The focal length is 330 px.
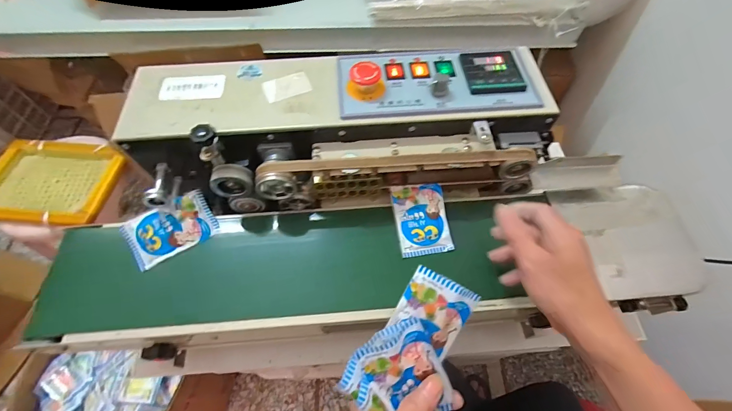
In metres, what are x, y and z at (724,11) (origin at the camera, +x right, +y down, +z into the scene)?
(0.668, -0.362, 0.610)

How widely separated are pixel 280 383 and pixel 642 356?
1044 millimetres

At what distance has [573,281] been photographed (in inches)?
11.31

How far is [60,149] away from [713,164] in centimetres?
164.0

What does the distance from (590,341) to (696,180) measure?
0.756m

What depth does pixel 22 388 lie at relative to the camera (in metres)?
0.732

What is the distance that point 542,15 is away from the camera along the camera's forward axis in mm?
867

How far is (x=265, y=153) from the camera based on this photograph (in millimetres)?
415

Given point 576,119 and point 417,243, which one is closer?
point 417,243

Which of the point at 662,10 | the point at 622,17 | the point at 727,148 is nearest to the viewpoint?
the point at 727,148

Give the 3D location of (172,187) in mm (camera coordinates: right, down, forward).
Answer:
(-268, -25, 454)

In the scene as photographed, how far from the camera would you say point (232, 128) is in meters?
0.394

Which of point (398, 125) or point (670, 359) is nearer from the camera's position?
point (398, 125)

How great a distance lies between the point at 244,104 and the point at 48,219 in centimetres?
76.8

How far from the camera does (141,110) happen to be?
400mm

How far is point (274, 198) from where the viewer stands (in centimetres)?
42.0

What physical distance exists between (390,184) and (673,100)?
31.55 inches

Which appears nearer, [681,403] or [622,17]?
[681,403]

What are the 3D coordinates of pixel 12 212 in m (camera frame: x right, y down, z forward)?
(-0.934, 0.020, 0.866)

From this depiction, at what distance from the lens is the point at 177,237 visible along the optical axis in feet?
1.385

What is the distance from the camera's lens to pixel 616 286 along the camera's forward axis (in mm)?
398

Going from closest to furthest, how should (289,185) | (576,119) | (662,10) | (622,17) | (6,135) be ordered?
1. (289,185)
2. (662,10)
3. (622,17)
4. (576,119)
5. (6,135)

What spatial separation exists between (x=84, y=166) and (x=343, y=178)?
94.0 centimetres
